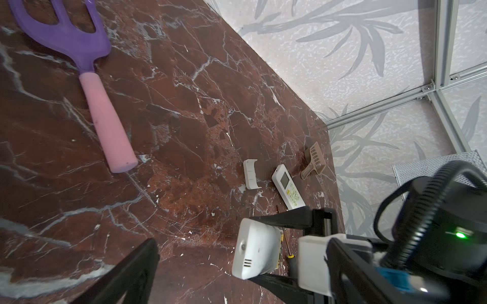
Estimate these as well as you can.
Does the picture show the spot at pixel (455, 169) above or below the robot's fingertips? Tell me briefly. The spot at pixel (455, 169) appears above the robot's fingertips in the picture.
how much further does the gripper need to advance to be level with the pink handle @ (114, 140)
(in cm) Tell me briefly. Along the tool axis, the pink handle @ (114, 140) sits beyond the tool tip by 10.4 centimeters.
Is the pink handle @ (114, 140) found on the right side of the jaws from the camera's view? Nope.
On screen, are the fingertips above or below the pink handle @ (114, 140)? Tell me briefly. The fingertips appear below the pink handle @ (114, 140) in the camera image.
